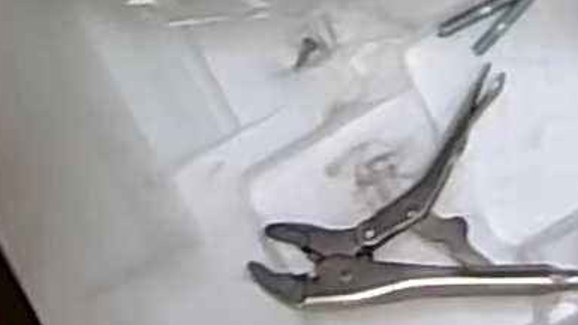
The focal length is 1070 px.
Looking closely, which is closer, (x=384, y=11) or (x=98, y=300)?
(x=98, y=300)

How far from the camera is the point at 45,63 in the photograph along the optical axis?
46.1cm

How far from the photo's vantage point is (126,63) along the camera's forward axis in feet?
1.791

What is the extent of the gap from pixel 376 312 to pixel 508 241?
8.4cm

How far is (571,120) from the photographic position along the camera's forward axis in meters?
0.594

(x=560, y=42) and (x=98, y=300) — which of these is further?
(x=560, y=42)

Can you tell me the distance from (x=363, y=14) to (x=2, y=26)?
19.6cm

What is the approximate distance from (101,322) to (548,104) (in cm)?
28.3

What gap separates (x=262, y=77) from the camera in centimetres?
56.2

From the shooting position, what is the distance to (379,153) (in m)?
0.587

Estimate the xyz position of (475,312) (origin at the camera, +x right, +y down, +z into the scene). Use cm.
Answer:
(10.2, 8.2, 57.6)

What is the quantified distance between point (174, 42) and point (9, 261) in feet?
0.531

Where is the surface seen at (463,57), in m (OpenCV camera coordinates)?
(0.097, -0.058, 0.592)

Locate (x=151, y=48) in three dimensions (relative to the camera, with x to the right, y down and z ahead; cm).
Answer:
(-7.0, -5.8, 55.1)

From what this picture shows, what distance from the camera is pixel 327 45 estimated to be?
0.574 meters

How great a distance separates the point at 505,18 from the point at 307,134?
0.131m

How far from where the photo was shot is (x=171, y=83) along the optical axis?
552 mm

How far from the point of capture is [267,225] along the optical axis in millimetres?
565

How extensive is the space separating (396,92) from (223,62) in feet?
0.319

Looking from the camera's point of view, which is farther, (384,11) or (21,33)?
(384,11)

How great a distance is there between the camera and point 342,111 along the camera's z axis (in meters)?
0.564
